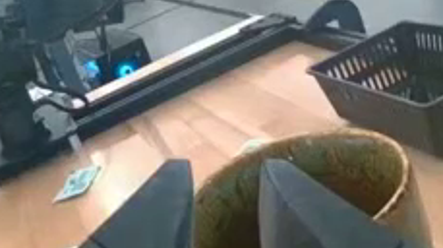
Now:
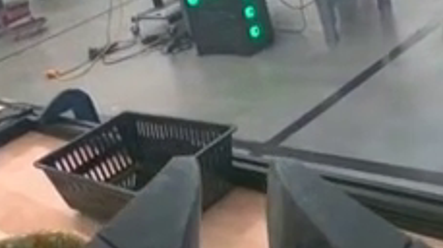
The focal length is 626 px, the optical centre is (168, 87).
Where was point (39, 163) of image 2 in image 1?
[311, 70]
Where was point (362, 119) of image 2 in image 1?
out of view
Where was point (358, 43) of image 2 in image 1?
out of view
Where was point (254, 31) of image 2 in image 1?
out of view
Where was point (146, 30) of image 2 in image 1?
out of view
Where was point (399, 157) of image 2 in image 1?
out of view
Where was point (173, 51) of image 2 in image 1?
out of view
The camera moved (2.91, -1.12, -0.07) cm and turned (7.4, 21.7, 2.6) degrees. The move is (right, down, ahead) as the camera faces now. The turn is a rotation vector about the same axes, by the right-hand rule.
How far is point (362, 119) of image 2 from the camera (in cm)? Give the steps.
In image 1: out of view, so can't triangulate
Depth by eye ≈ 261.3 cm
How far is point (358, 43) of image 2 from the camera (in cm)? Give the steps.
In image 1: out of view, so can't triangulate
Depth by eye ≈ 345.5 cm
